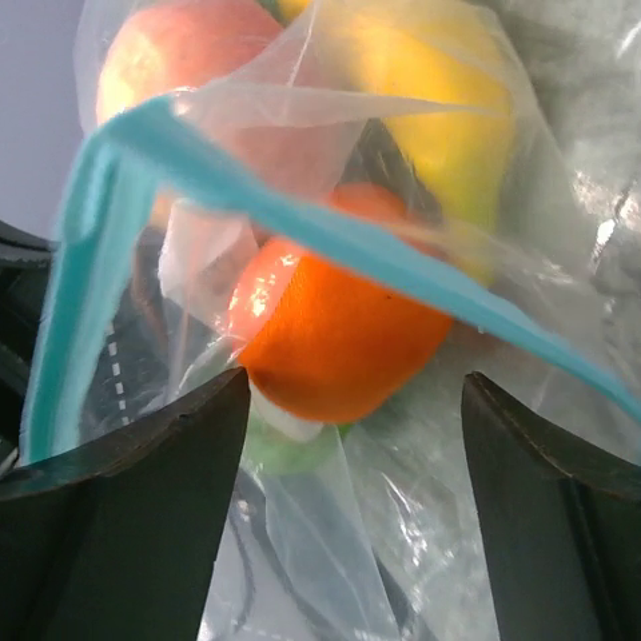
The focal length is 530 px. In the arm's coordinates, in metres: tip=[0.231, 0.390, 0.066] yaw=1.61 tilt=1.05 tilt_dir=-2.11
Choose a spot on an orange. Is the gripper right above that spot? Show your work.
Orange: pixel (331, 341)
Where the gripper would land: (352, 382)
Gap right in the image ≈ 0.002 m
Gap up in the image ≈ 0.016 m
Image right, in the arm's axes = (cos(yaw), sin(yaw)) = (cos(1.61), sin(1.61)) = (-0.039, 0.999)
Image up, in the arm's axes = (-sin(yaw), cos(yaw)) = (-0.999, -0.039)
Move = gap right × image right + gap up × image up = 0.002 × (-0.039, 0.999) + 0.016 × (-0.999, -0.039) = (-0.016, 0.001) m
Target = tip + move = (0.231, 0.390) + (-0.016, 0.001) = (0.215, 0.391) m
Distance to move = √((-0.016)² + 0.001²) = 0.016 m
Lined up (within 0.02 m)? 0.016 < 0.02, so yes
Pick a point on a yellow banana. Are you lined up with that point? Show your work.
Yellow banana: pixel (430, 50)
Where the gripper would land: (352, 382)
Gap right in the image ≈ -0.007 m, after correcting for the viewing angle (in raw pixels, the point is right of the landing spot)
Gap up in the image ≈ 0.087 m
Image right, in the arm's axes = (cos(yaw), sin(yaw)) = (cos(1.61), sin(1.61)) = (-0.039, 0.999)
Image up, in the arm's axes = (-sin(yaw), cos(yaw)) = (-0.999, -0.039)
Move = gap right × image right + gap up × image up = -0.007 × (-0.039, 0.999) + 0.087 × (-0.999, -0.039) = (-0.087, -0.010) m
Target = tip + move = (0.231, 0.390) + (-0.087, -0.010) = (0.144, 0.380) m
Distance to move = √((-0.087)² + (-0.010)²) = 0.088 m
Lined up (within 0.02 m)? 0.088 ≥ 0.02, so no
